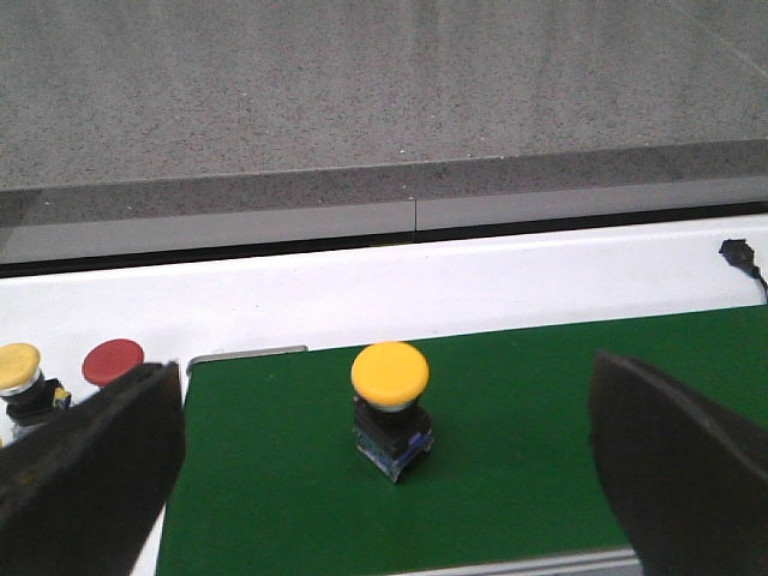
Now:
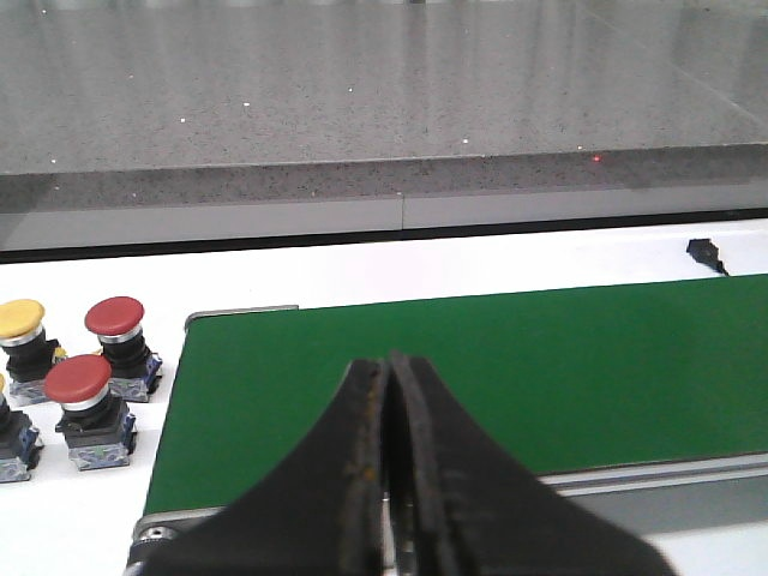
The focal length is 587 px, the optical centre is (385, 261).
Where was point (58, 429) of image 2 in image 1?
hidden
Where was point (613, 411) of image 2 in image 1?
hidden
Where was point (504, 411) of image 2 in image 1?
[528, 481]
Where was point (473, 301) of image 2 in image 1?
[493, 340]
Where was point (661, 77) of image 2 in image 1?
[697, 48]
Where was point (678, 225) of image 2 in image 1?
[711, 220]
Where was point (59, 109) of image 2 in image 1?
[46, 105]
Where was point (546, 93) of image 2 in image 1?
[570, 71]
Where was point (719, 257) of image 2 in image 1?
[755, 261]
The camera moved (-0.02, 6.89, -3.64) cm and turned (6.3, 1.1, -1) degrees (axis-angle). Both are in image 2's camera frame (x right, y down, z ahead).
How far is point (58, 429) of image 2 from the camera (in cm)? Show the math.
In image 1: hidden, so can't triangulate
Estimated depth ≈ 37.5 cm
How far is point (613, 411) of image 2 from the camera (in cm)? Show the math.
In image 1: hidden, so can't triangulate
Estimated depth ≈ 34.6 cm
